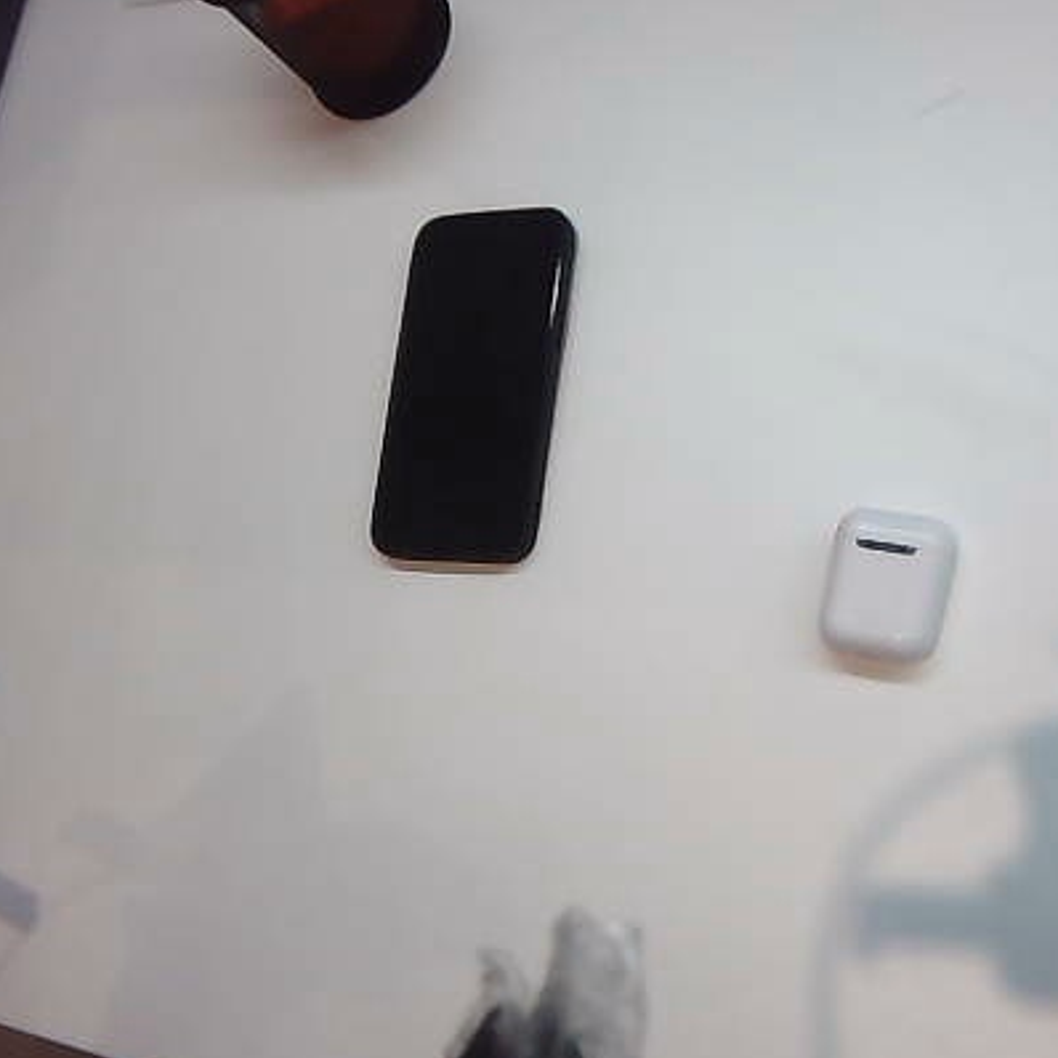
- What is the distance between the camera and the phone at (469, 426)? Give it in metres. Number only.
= 0.534
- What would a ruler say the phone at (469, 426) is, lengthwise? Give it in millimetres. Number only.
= 164
